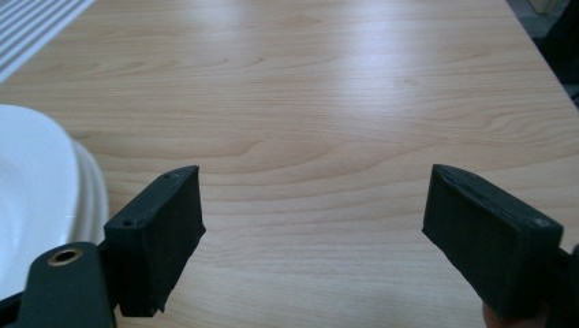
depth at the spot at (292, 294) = 14 cm.
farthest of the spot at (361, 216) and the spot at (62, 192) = The spot at (361, 216).
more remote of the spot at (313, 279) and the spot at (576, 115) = The spot at (576, 115).
